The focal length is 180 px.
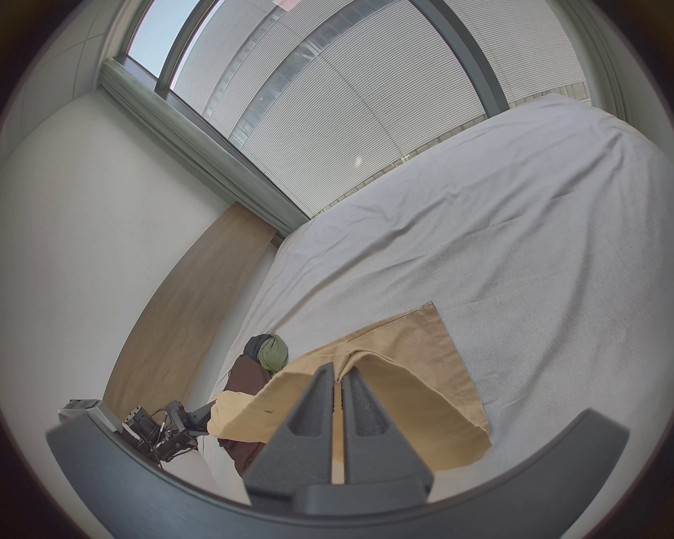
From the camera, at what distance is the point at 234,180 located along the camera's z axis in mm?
1036

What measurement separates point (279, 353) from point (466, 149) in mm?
955

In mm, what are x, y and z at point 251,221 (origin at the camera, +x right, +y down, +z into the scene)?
(-624, -352, 1250)

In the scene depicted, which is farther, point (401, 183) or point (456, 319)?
point (401, 183)

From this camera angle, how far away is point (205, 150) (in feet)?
2.862

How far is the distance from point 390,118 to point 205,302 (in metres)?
1.404

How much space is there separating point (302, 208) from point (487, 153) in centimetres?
114.7

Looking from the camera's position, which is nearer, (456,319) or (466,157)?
(456,319)

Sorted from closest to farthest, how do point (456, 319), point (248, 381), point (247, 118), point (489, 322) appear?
point (489, 322)
point (456, 319)
point (248, 381)
point (247, 118)

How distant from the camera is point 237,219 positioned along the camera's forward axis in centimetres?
117.4

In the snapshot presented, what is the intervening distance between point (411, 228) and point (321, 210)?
2.985 feet

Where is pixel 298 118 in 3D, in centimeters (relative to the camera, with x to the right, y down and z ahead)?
(-21.5, -86.2, 84.3)

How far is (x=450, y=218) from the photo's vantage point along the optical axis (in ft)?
1.287

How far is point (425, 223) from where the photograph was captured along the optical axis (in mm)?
446

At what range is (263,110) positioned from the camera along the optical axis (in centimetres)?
82.9

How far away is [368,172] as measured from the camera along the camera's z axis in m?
1.012

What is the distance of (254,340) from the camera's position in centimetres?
59.4

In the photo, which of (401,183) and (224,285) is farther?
(224,285)

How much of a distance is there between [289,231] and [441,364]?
51.32 inches

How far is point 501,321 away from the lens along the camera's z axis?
0.204m

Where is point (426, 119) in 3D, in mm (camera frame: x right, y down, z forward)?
(471, -784, 725)

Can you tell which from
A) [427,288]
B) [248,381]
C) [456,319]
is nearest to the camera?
[456,319]

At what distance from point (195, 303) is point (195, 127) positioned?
1.093 metres
